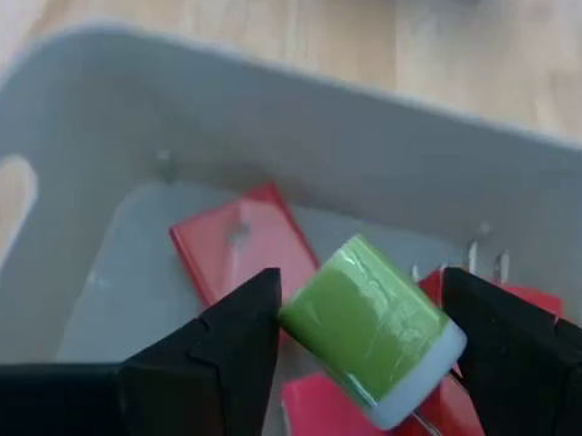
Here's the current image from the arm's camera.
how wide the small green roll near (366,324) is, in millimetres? 33 mm.
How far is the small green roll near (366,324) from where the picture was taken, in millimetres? 82 mm.
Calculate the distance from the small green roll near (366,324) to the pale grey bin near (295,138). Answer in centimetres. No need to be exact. 9 cm.
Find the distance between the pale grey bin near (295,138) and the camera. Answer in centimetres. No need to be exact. 16 cm.
